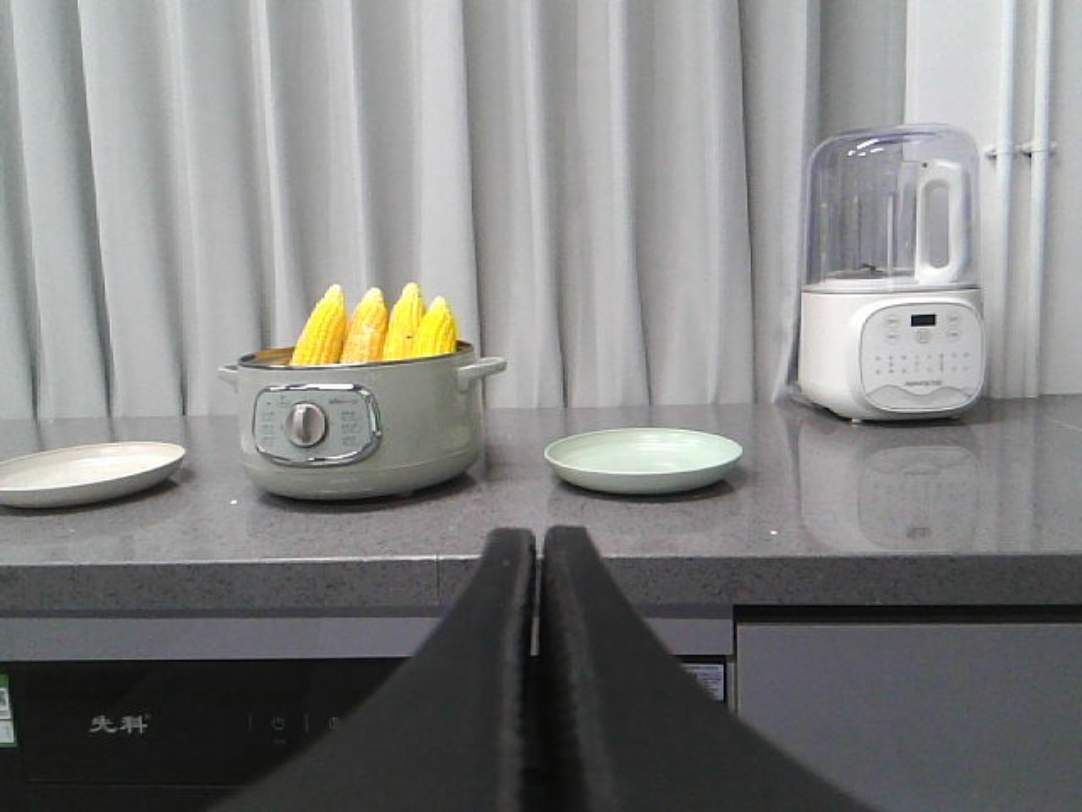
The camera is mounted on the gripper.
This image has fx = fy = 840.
Edge to edge, the white blender spans 22 cm.
In terms of distance to the camera, between the pot and the white blender the larger belongs to the white blender.
Judging from the image, the white blender is about 35 cm long.
Looking through the camera, the corn @ (322, 339) is about 91 cm away.
